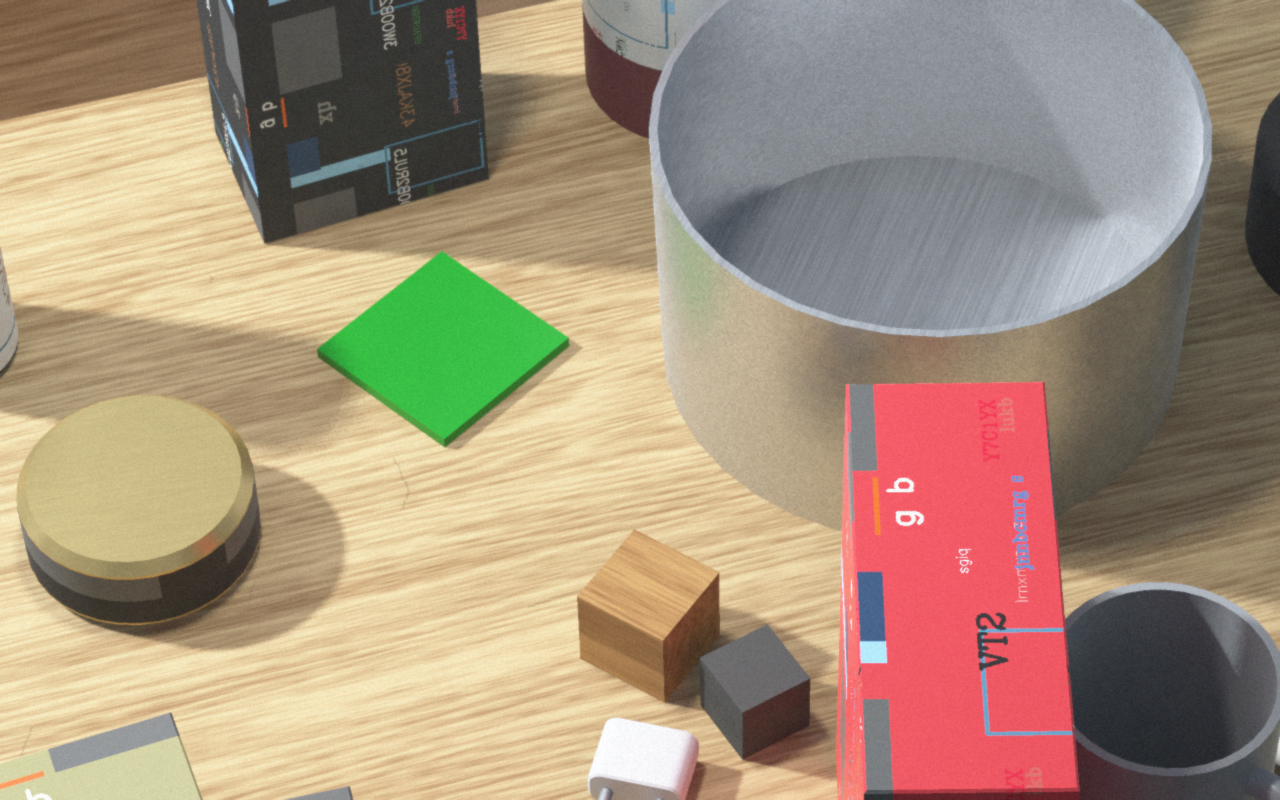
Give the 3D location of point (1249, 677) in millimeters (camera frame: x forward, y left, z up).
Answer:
(1327, -200, -91)

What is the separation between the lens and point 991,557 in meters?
1.207

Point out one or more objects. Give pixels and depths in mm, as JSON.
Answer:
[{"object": "block", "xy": [755, 691], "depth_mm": 1389}, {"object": "cube", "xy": [649, 615], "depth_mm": 1401}]

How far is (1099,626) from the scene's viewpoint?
132.8 cm

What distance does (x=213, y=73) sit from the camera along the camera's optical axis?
1.566 metres

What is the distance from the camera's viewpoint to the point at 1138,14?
1.477 m

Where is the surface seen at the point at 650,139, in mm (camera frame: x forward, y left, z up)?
(1441, -4, 93)

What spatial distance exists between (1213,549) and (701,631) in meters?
0.191

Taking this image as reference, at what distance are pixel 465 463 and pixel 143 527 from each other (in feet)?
0.423

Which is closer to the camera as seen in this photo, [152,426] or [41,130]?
[152,426]

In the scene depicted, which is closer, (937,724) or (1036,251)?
(937,724)

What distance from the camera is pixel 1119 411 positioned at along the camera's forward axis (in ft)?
4.757

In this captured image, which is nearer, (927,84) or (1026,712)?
(1026,712)

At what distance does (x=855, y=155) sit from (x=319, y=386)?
0.232 meters

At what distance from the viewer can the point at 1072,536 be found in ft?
4.809

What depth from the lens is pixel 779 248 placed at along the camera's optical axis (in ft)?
5.105

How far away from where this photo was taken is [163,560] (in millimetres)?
1424

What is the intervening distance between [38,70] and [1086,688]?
5.172 ft
